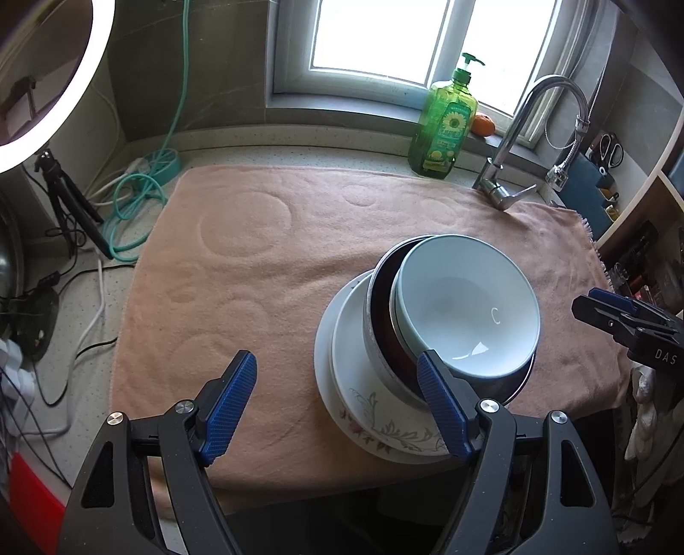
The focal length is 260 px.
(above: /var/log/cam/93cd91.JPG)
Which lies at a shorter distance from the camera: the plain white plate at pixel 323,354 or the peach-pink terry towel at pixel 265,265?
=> The plain white plate.
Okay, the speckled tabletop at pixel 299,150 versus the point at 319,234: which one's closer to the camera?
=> The point at 319,234.
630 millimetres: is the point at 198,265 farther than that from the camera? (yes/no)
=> No.
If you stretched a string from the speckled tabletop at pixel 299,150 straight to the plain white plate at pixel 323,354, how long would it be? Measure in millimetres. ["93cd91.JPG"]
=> 436 millimetres.
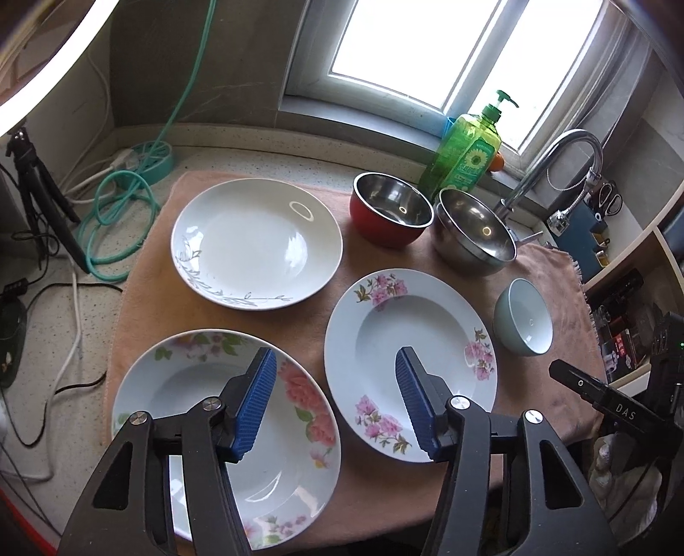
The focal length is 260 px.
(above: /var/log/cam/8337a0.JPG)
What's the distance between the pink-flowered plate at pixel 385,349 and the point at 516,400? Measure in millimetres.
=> 216 millimetres.
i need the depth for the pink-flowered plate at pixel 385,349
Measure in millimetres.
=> 249 millimetres.
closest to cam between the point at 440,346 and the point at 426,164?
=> The point at 440,346.
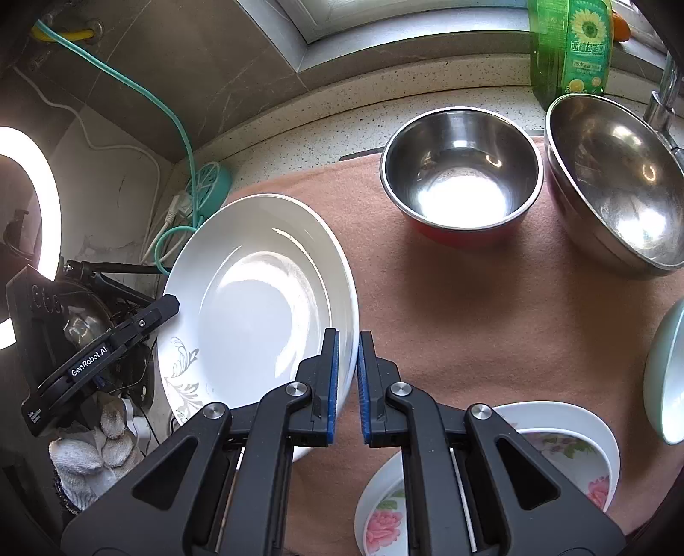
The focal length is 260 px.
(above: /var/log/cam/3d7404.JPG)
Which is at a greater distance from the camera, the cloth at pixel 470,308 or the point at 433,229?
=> The cloth at pixel 470,308.
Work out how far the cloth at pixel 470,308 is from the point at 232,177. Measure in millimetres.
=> 409 millimetres.
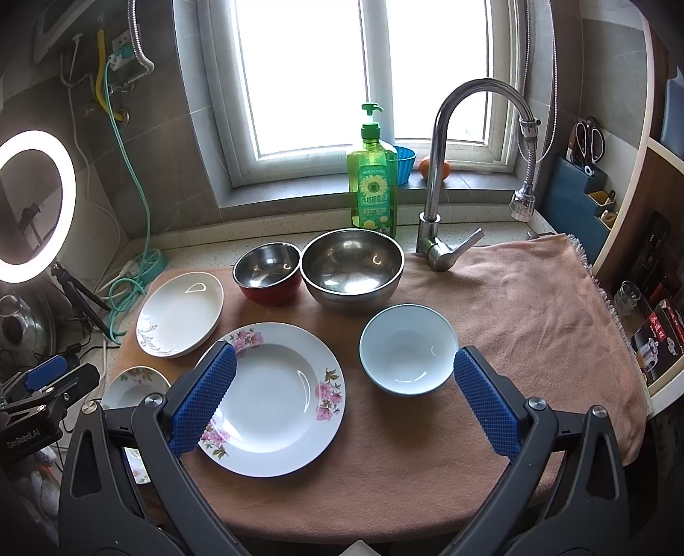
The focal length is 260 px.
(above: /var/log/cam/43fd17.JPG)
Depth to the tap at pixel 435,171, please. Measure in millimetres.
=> 362 millimetres.
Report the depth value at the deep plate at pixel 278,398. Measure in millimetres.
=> 285 millimetres.
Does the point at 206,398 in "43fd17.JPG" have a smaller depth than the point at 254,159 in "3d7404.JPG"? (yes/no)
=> Yes.
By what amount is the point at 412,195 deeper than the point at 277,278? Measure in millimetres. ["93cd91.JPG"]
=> 116 millimetres.
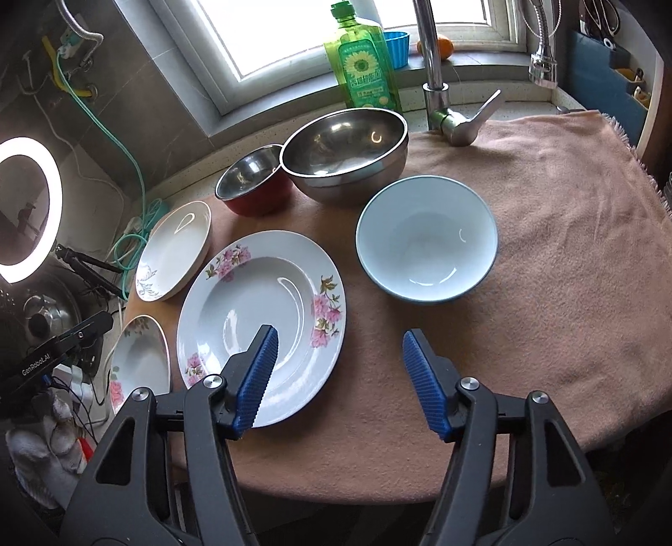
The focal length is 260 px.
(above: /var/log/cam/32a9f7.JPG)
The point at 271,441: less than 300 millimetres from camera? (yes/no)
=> Yes.
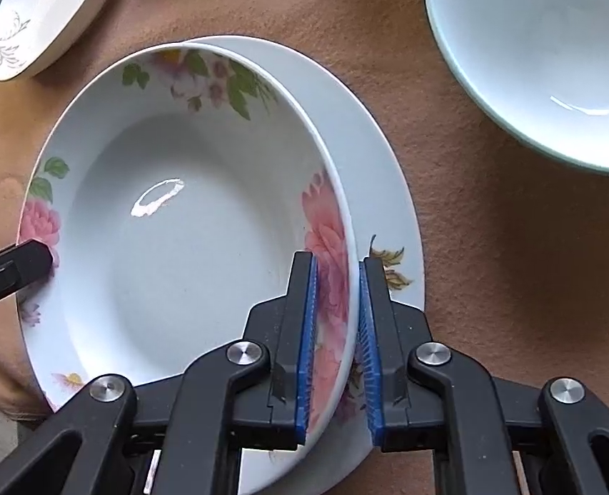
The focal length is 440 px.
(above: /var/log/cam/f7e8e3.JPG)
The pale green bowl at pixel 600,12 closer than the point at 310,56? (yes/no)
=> Yes.
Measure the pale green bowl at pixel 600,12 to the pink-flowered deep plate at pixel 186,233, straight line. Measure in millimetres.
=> 181 millimetres.
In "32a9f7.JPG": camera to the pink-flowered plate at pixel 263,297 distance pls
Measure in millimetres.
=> 263 millimetres.
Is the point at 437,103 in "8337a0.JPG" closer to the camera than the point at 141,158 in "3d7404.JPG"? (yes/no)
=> No.
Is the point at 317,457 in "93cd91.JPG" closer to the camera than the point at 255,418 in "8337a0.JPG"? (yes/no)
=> No.
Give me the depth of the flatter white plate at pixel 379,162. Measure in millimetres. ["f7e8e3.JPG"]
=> 132 millimetres.
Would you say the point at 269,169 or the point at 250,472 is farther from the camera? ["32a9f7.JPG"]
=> The point at 269,169.
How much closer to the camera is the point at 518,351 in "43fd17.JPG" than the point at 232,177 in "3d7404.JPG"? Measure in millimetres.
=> 104 millimetres.
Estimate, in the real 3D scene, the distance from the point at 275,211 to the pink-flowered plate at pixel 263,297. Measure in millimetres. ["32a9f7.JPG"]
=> 125 millimetres.
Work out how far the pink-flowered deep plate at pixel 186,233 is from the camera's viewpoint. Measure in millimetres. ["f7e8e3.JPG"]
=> 179 millimetres.
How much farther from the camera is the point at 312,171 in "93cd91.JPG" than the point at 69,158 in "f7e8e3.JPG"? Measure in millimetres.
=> 207 millimetres.
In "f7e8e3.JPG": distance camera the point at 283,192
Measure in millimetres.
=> 150 millimetres.
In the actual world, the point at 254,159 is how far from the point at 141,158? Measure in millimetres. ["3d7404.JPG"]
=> 263 millimetres.
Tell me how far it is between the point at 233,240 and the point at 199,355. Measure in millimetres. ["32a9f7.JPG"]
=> 162 millimetres.
